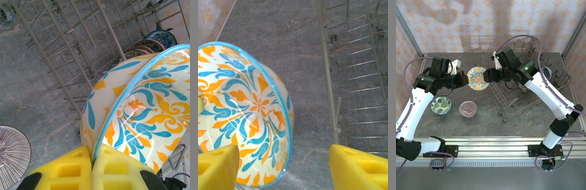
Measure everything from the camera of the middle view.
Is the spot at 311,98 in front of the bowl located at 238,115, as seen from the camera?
no
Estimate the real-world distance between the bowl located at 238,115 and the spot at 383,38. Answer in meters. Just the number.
0.393
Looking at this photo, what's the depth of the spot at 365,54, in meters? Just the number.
0.395
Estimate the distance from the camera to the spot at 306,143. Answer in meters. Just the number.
0.397
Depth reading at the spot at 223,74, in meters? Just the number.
0.149
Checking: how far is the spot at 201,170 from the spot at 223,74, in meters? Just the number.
0.100
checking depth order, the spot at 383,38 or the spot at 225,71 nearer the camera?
spot at 225,71
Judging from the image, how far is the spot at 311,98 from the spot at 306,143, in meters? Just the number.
0.118
